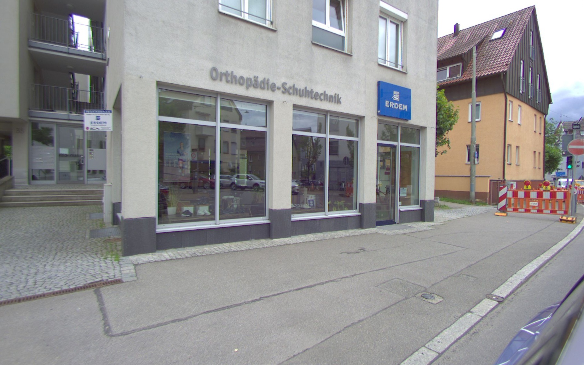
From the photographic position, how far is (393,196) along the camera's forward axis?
30.0ft

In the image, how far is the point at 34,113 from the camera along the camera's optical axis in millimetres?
12273

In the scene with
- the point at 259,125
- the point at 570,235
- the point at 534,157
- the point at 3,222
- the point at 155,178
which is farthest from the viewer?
the point at 534,157

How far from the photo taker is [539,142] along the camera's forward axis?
2375cm

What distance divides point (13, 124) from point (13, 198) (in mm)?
3847

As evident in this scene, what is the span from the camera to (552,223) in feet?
33.2

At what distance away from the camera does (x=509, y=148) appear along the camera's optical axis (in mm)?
19428

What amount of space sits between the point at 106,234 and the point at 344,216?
557 centimetres

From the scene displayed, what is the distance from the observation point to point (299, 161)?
17.5 meters

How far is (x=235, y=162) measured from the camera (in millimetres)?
12414

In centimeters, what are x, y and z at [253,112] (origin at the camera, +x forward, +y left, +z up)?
(791, 91, 169)

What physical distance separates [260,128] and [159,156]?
7.14 feet

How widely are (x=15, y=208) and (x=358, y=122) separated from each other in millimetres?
10790

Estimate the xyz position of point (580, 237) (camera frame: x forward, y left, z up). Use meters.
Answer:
(8.03, -7.77, -1.50)

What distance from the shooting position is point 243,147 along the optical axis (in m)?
13.0

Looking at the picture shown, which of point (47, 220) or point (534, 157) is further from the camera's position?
point (534, 157)

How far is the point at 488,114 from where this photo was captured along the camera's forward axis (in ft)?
64.3

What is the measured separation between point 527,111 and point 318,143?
16.1 m

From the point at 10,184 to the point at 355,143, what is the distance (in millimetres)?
11910

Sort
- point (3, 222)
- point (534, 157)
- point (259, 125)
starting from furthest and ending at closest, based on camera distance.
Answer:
point (534, 157) > point (3, 222) > point (259, 125)

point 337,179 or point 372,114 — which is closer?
point 372,114

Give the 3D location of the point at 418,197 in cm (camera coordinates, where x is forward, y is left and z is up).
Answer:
(1004, -432, -58)

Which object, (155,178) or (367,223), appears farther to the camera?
(367,223)
